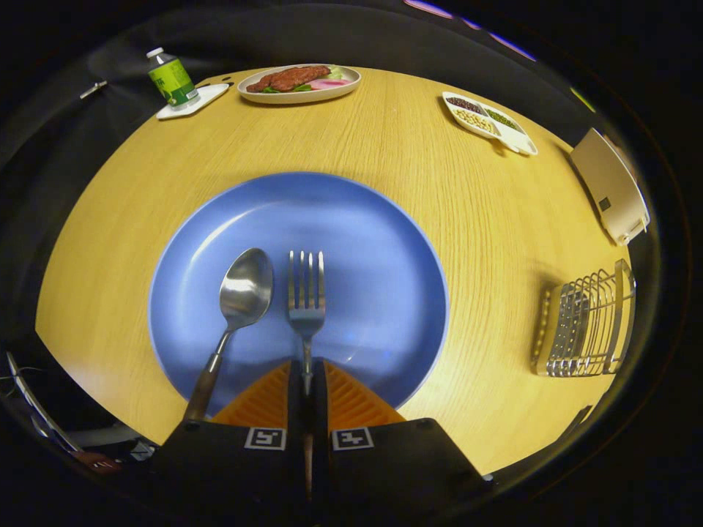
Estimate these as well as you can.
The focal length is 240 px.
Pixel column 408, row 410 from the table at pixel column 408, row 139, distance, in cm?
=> Looks like 30.6 centimetres.
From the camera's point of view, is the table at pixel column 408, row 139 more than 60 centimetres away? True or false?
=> False.
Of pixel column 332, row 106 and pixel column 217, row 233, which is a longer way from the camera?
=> I think pixel column 332, row 106.
